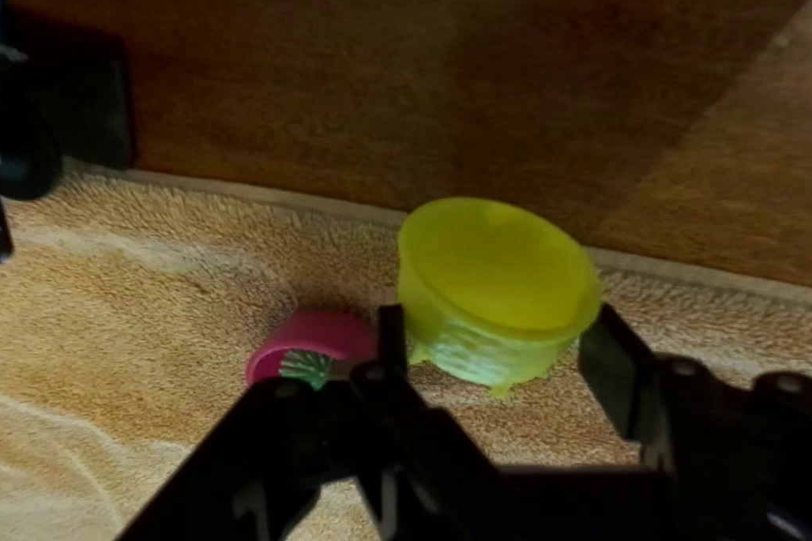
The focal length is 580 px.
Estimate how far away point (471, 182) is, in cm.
20.5
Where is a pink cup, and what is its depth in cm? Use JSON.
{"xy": [325, 331], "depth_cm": 23.8}
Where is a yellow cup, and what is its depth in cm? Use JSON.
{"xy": [498, 276], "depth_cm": 15.2}
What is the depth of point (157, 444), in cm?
36.5
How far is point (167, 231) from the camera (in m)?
0.256
